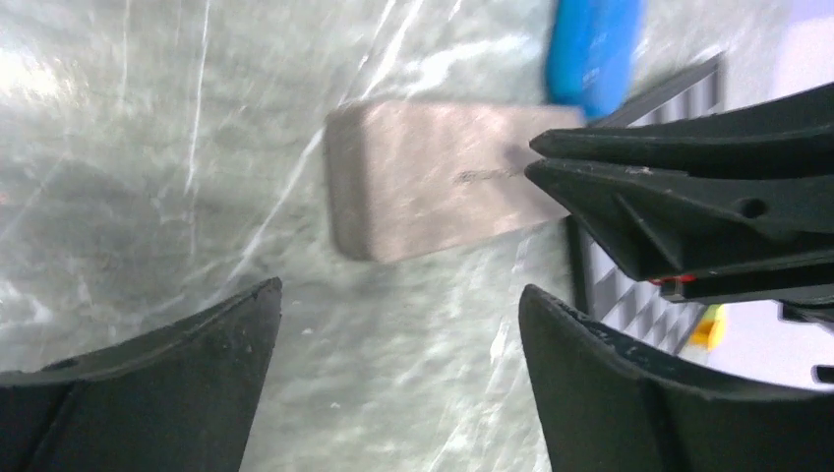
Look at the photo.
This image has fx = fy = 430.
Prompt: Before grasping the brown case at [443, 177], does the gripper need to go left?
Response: no

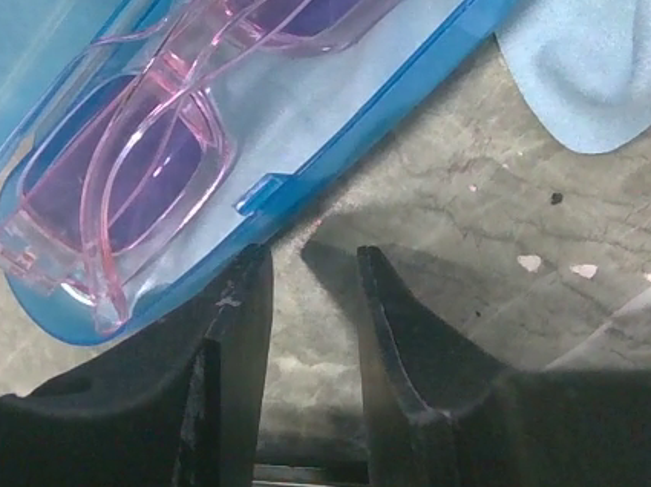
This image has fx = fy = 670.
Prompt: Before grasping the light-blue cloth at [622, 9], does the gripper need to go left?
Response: no

